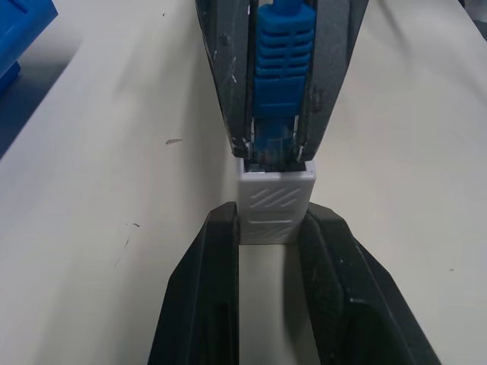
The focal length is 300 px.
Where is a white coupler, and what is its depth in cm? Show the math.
Pixel: (275, 204)
Endpoints: (237, 201), (308, 203)
Span in the image = √((308 − 237)² + (203 − 201)²) = 71 px
True span ≈ 1.9 cm
Depth = focal length × true span ÷ span in the image = 300 × 1.9 ÷ 71 = 8.0 cm
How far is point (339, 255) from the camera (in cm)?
6.6
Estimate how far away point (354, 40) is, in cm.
6.2
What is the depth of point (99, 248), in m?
0.098
